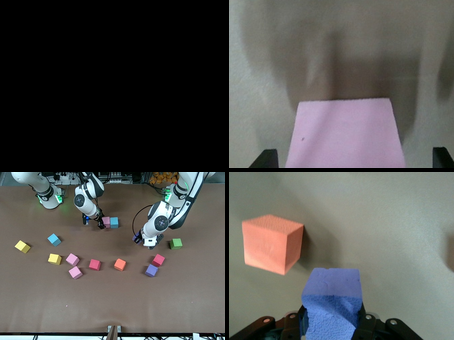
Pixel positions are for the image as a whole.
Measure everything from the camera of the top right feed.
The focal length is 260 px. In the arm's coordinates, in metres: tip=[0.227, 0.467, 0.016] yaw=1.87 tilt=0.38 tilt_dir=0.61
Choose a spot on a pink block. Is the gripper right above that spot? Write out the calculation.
Pink block: at (345, 153)
Going straight down, the gripper lands at: (354, 131)
Offset right in the image ≈ -0.006 m
Offset up in the image ≈ 0.028 m (measured parallel to the ground, though from here the point appears below the landing spot)
Image right, in the arm's axes = (cos(yaw), sin(yaw)) = (cos(1.87), sin(1.87)) = (-0.295, 0.956)
Image up, in the arm's axes = (-sin(yaw), cos(yaw)) = (-0.956, -0.295)
Move = offset right · image right + offset up · image up = -0.006 · (-0.295, 0.956) + 0.028 · (-0.956, -0.295) = (-0.025, -0.014) m
New position = tip + move = (0.227, 0.467) + (-0.025, -0.014) = (0.202, 0.453) m
Distance to move = √((-0.025)² + (-0.014)²) = 0.029 m
Lined up (within 0.02 m)? 0.029 ≥ 0.02, so no
